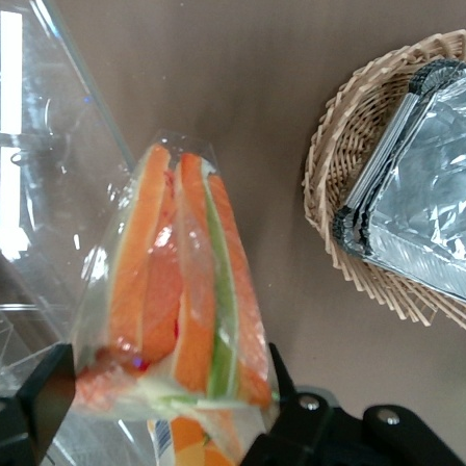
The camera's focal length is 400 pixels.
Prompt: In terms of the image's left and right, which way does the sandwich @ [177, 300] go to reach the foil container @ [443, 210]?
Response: Right

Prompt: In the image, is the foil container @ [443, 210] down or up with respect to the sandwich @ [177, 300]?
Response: Up

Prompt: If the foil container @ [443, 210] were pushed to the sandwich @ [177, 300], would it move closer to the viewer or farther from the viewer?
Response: Closer

